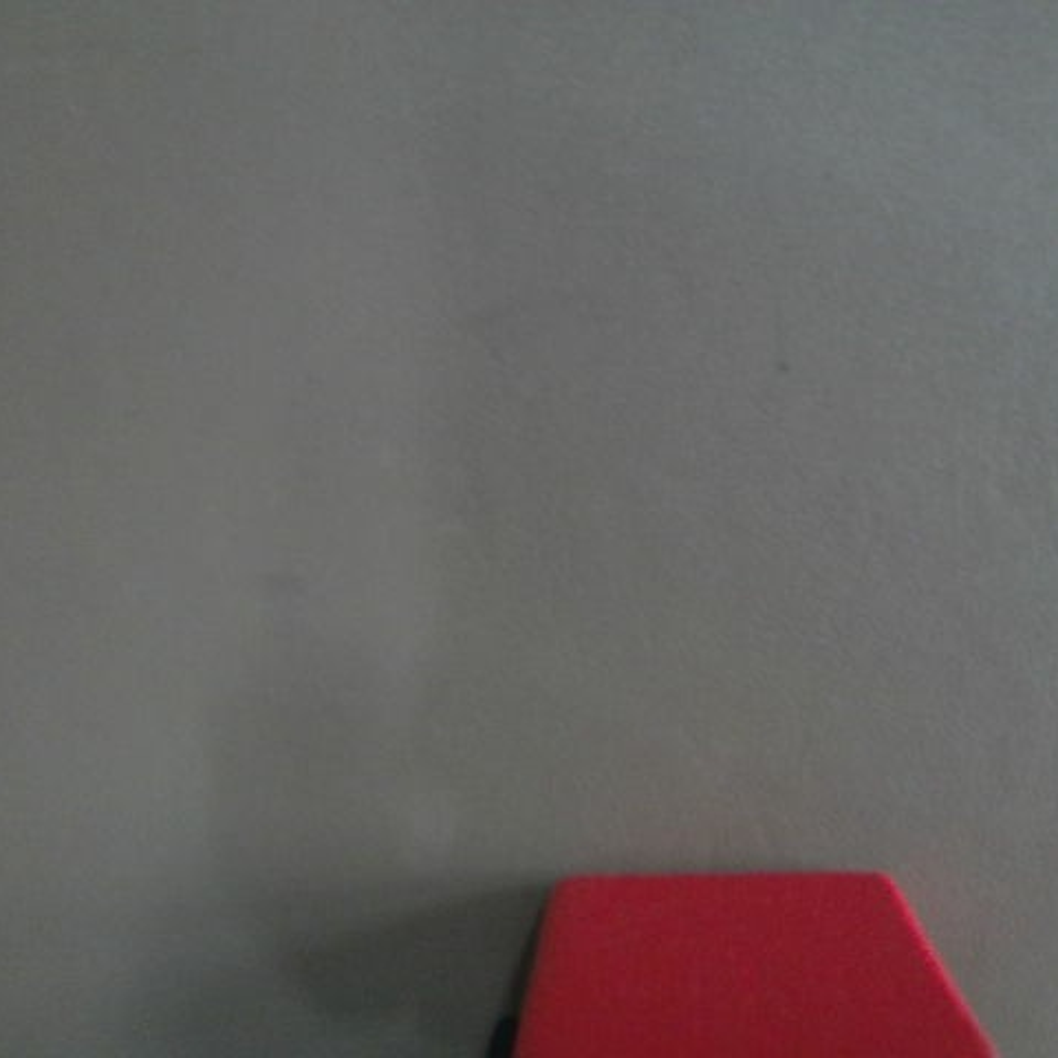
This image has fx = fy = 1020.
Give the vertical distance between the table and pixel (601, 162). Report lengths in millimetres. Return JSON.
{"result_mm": 0}
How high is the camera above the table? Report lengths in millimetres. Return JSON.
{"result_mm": 151}
